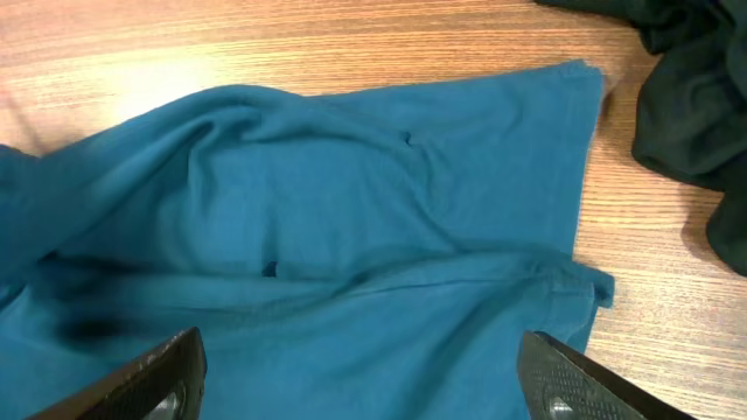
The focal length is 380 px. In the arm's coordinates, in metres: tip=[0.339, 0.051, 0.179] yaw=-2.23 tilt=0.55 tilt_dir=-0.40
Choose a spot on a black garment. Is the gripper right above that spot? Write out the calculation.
Black garment: pixel (691, 126)
Going straight down, the gripper lands at: (409, 284)
Gap right in the picture: about 0.174 m
Gap up in the picture: about 0.099 m
Picture right, in the arm's axes = (cos(yaw), sin(yaw)) = (cos(-2.23), sin(-2.23)) = (-0.612, -0.790)
Picture up, in the arm's axes = (-sin(yaw), cos(yaw)) = (0.790, -0.612)
Move = gap right * picture right + gap up * picture up = 0.174 * (-0.612, -0.790) + 0.099 * (0.790, -0.612) = (-0.028, -0.198) m
Target = tip + move = (0.339, 0.051) + (-0.028, -0.198) = (0.311, -0.147) m
Length of the move = sqrt((-0.028)^2 + (-0.198)^2) = 0.200 m
Lined up (within 0.02 m)? 0.200 >= 0.02, so no
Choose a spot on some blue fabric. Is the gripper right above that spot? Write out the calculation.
Blue fabric: pixel (339, 226)
Going straight down, the gripper lands at: (409, 284)
Gap right in the picture: about -0.053 m
Gap up in the picture: about 0.041 m
Picture right, in the arm's axes = (cos(yaw), sin(yaw)) = (cos(-2.23), sin(-2.23)) = (-0.612, -0.790)
Picture up, in the arm's axes = (-sin(yaw), cos(yaw)) = (0.790, -0.612)
Move = gap right * picture right + gap up * picture up = -0.053 * (-0.612, -0.790) + 0.041 * (0.790, -0.612) = (0.065, 0.017) m
Target = tip + move = (0.339, 0.051) + (0.065, 0.017) = (0.404, 0.068) m
Length of the move = sqrt(0.065^2 + 0.017^2) = 0.067 m
Lined up (within 0.02 m)? 0.067 >= 0.02, so no
